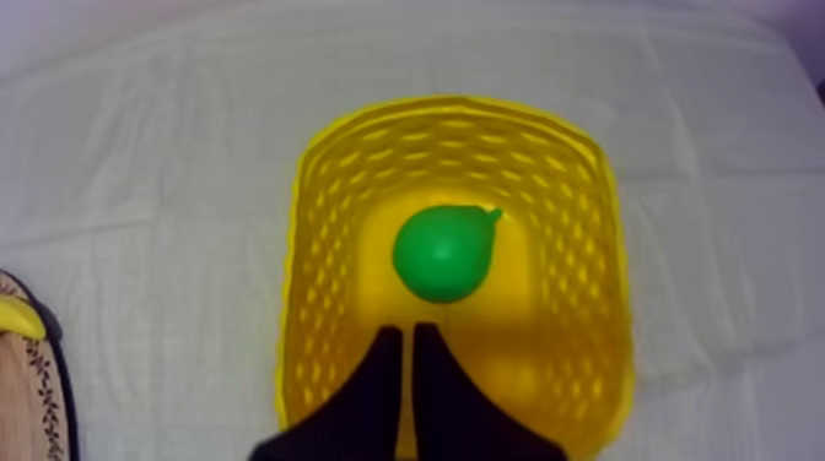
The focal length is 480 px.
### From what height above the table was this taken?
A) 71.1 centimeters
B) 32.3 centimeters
B

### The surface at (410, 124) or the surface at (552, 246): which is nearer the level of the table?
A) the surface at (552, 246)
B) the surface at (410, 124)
A

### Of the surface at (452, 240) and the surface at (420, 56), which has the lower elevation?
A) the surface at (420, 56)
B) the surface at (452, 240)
A

